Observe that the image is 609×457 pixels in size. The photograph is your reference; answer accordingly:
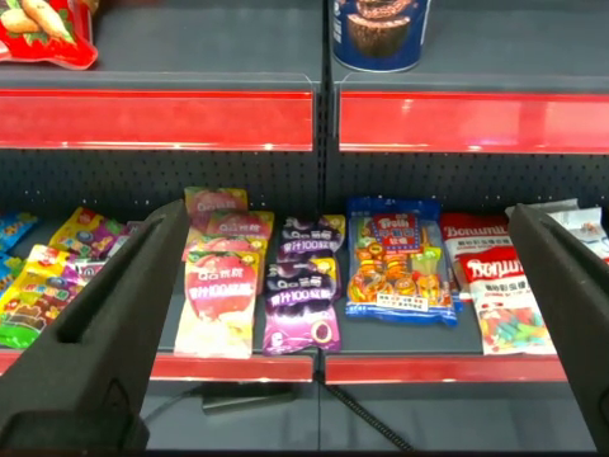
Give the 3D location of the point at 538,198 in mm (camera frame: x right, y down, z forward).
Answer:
(431, -55, 737)

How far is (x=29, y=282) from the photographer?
628mm

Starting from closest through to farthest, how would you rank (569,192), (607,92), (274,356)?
(607,92)
(274,356)
(569,192)

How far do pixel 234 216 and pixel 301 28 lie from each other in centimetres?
41.9

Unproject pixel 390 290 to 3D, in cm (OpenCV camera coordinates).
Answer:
(12.5, 8.9, 59.2)

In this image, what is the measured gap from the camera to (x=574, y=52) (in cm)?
30.9

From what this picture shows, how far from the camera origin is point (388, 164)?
68.6cm

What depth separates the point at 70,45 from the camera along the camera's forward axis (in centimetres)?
29.4

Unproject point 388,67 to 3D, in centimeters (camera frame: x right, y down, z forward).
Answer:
(5.9, -11.1, 28.4)

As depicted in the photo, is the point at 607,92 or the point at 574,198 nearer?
the point at 607,92

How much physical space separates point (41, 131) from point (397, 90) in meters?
0.265

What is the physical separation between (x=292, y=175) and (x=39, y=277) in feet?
1.377

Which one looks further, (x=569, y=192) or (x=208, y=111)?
(x=569, y=192)

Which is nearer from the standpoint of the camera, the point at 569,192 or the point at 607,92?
the point at 607,92

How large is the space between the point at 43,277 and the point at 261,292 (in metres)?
0.334

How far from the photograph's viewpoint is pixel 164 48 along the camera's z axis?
1.026ft

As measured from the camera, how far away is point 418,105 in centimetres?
28.1

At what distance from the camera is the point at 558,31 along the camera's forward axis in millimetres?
329

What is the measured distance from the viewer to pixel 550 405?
0.892 metres

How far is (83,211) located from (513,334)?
727mm

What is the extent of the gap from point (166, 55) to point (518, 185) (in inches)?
25.07

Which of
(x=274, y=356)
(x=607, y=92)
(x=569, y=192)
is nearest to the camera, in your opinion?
(x=607, y=92)

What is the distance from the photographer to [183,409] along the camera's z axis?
0.866 metres
